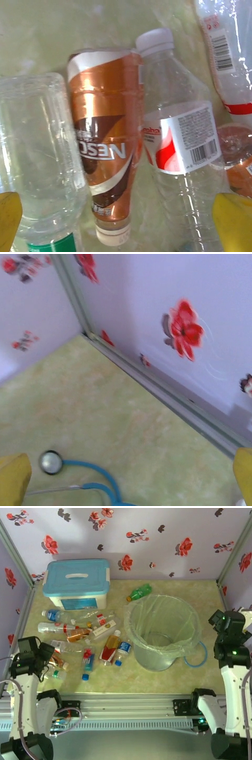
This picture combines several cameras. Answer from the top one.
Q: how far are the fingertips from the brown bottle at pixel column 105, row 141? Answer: Approximately 5.3cm.
